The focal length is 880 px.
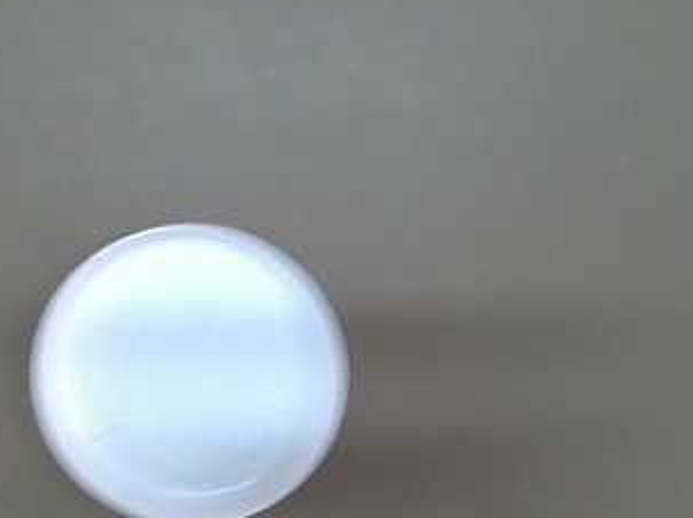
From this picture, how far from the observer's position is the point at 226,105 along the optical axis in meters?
0.515

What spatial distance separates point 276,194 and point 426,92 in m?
0.103

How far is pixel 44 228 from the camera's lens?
51.6 centimetres

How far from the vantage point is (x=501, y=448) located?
54.1 cm

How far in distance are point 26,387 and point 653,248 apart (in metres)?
0.384

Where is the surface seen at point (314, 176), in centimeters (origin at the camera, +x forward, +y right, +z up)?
(52.2, -2.0, 4.8)

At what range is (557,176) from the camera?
1.734ft

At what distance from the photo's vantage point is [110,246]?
50.3 centimetres

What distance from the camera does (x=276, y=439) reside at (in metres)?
0.529

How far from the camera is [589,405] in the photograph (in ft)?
1.774

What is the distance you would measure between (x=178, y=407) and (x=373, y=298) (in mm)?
136

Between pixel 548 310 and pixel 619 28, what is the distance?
16.2 cm

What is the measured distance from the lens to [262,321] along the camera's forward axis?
20.63 inches

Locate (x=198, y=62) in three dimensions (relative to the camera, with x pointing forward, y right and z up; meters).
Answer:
(0.512, -0.086, 0.113)

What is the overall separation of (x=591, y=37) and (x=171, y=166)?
249 millimetres

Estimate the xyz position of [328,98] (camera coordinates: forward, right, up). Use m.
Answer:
(0.518, -0.012, 0.091)

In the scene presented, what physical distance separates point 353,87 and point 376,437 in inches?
8.19

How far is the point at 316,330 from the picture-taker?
51.8 cm
